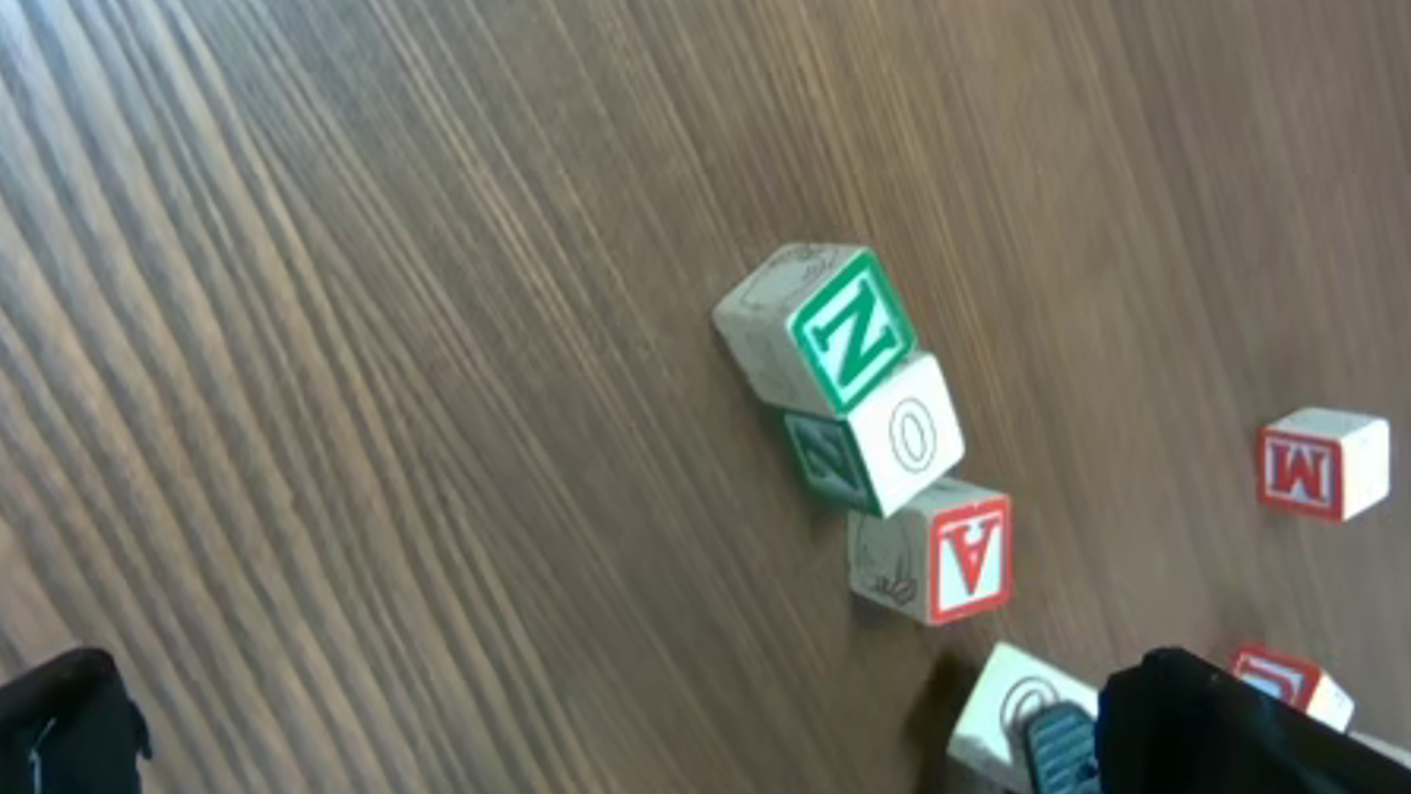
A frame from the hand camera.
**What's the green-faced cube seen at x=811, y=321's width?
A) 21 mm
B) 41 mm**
B

